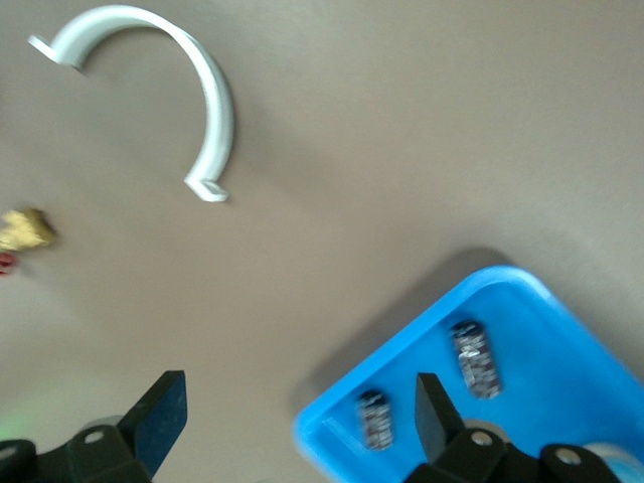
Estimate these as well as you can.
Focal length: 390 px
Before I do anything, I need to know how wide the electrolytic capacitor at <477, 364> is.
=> about 0.026m
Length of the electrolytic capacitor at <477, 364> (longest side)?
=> about 0.065m
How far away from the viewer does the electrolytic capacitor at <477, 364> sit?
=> about 0.316m
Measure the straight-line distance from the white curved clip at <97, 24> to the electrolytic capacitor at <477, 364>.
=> about 0.415m
